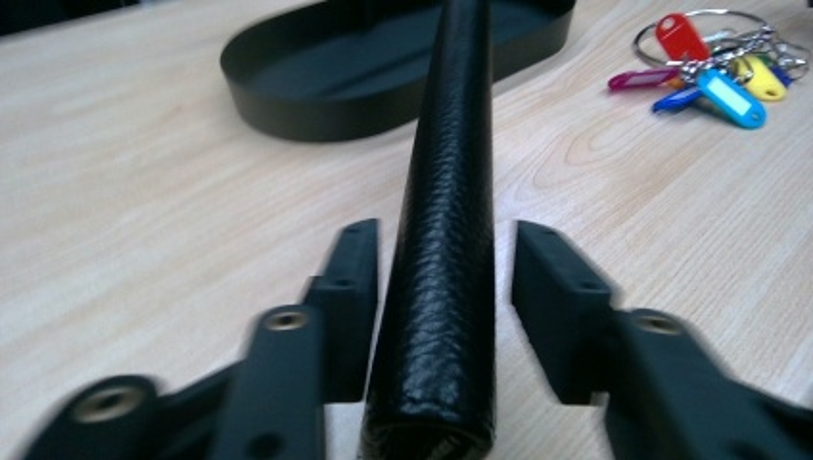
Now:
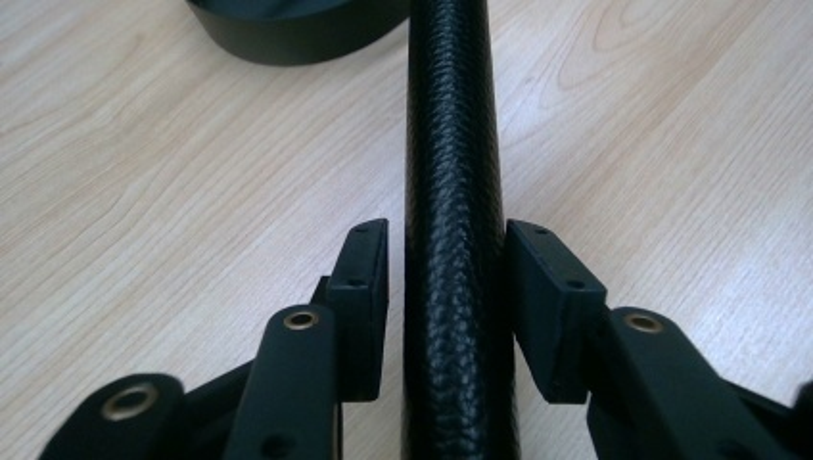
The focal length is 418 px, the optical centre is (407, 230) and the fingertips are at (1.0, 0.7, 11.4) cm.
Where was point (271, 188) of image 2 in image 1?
[258, 233]
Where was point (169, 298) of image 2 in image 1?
[127, 317]
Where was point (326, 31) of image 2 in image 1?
[341, 117]
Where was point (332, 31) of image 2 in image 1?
[346, 118]
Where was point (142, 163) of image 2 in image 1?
[144, 199]
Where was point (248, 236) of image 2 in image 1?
[226, 270]
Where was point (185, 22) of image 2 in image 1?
[221, 102]
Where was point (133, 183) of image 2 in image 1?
[130, 213]
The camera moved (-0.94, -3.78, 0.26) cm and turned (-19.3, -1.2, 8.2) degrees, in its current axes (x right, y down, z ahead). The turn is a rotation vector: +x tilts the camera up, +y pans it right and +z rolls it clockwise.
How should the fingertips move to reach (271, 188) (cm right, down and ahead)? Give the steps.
Match in image 1: (258, 233)
Lens distortion: small
Without the rotation = (258, 233) rotated by (19.3, 1.2, -8.2) degrees = (253, 110)
Disparity in y = 110 − 188 = -78 px
Pixels from centre = 110 − 230 = -120 px
Depth = (focal length × move down − pixels from centre × move ahead) ÷ disparity = (418 × (-3.78) − (-120) × 0.26) ÷ (-78) = (-1580.04 − (-31.2)) ÷ (-78) = -1548.84 ÷ (-78) = 19.9 cm
Right of the camera = (x − centre x) × depth ÷ focal length = (271 − 407) × 19.9 ÷ 418 = -6.5 cm
Down from the camera = (y − centre y) × depth ÷ focal length = (188 − 230) × 19.9 ÷ 418 = -2.0 cm
Offset = (right, down, depth) − fingertips = (-6.5, -2.0, 19.9) − (1.0, 0.7, 11.4) = (-7.5, -2.7, 8.5) cm
If I closed now, would that point be between the fingertips? no
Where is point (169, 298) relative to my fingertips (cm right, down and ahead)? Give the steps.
Match in image 1: (127, 317)
Lens distortion: small
Without the rotation = (127, 317) rotated by (19.3, 1.2, -8.2) degrees = (152, 212)
Disparity in y = 212 − 298 = -86 px
Pixels from centre = 212 − 230 = -18 px
Depth = (focal length × move down − pixels from centre × move ahead) ÷ disparity = (418 × (-3.78) − (-18) × 0.26) ÷ (-86) = (-1580.04 − (-4.68)) ÷ (-86) = -1575.36 ÷ (-86) = 18.3 cm
Right of the camera = (x − centre x) × depth ÷ focal length = (169 − 407) × 18.3 ÷ 418 = -10.4 cm
Down from the camera = (y − centre y) × depth ÷ focal length = (298 − 230) × 18.3 ÷ 418 = 3.0 cm
Offset = (right, down, depth) − fingertips = (-10.4, 3.0, 18.3) − (1.0, 0.7, 11.4) = (-11.4, 2.3, 6.9) cm
If I closed now, would that point be between the fingertips? no
